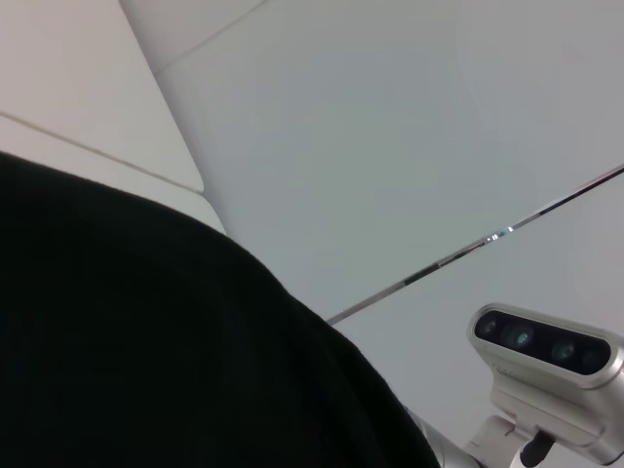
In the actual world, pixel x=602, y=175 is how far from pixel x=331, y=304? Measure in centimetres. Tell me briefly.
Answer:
About 30.4 cm apart.
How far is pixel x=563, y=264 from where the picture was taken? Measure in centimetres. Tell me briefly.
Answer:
The depth is 59.6 cm.
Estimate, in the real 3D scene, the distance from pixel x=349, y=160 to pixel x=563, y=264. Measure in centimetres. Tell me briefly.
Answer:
Around 24.6 cm.
